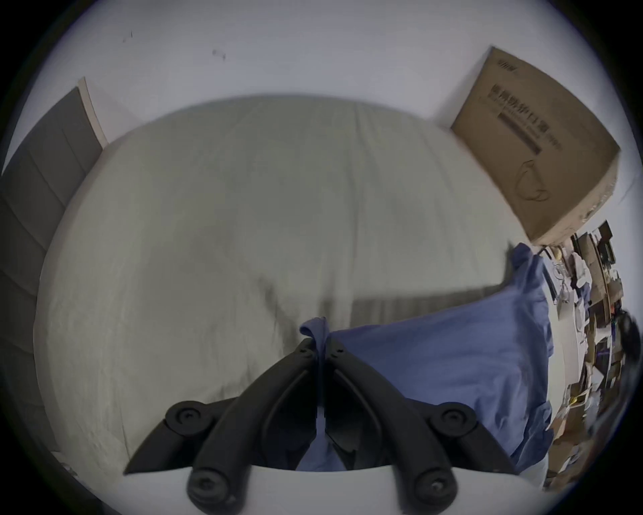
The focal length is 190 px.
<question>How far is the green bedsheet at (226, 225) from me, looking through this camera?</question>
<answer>22.5 centimeters.</answer>
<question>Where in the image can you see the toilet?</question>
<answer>Not visible.</answer>
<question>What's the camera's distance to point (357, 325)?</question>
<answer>18.8 centimeters.</answer>
